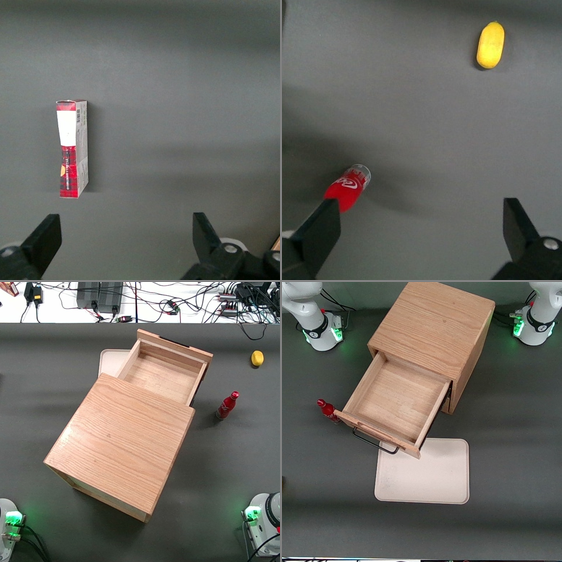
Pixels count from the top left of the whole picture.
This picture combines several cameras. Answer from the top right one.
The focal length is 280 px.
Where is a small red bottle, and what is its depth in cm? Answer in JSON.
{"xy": [346, 192], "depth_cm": 47.0}
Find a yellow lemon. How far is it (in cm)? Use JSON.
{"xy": [490, 45], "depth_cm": 51.4}
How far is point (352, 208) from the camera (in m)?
0.60
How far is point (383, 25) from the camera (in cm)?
56.0
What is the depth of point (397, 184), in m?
0.59
